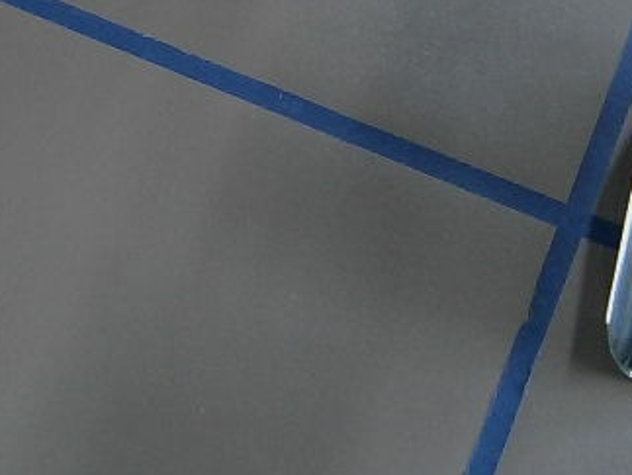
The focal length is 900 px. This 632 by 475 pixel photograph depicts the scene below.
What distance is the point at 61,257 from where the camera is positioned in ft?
1.173

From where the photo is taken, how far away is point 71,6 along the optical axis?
1.214ft

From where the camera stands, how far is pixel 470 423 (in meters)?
0.353

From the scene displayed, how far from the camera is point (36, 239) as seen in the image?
0.358 m

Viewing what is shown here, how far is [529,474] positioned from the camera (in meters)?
0.351

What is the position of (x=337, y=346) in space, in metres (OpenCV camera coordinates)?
(0.008, 0.042, 0.355)

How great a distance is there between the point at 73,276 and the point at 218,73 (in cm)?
10.1

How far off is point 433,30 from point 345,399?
0.153 metres

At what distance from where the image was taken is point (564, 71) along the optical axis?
0.370 meters

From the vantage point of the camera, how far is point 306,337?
35.6 cm

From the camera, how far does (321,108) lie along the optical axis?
367mm

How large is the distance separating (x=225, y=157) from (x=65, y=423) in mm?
120

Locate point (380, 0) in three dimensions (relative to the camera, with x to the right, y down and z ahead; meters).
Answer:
(0.027, -0.099, 0.372)

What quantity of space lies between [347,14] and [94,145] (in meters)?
0.118

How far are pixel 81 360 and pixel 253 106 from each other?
0.122 m

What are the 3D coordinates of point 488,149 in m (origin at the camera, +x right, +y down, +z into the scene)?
(0.069, -0.035, 0.366)

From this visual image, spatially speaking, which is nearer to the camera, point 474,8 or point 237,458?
point 237,458

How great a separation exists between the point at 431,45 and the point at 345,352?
0.129 m

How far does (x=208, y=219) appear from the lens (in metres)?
0.360
